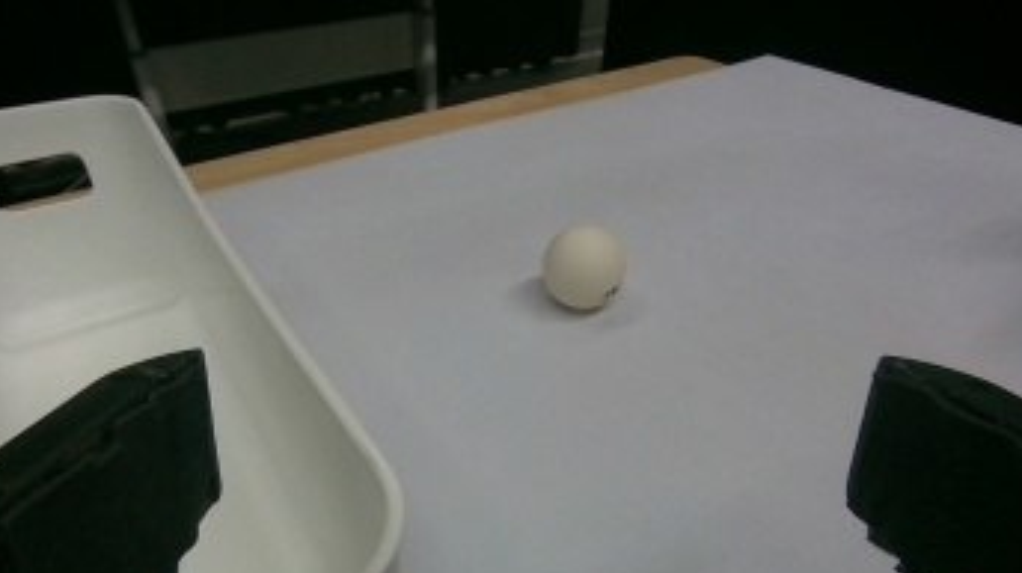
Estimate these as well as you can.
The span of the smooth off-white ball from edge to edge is 3.8 cm.
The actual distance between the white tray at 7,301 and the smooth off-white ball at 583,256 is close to 26.7 cm.
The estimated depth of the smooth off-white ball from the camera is 29.9 cm.
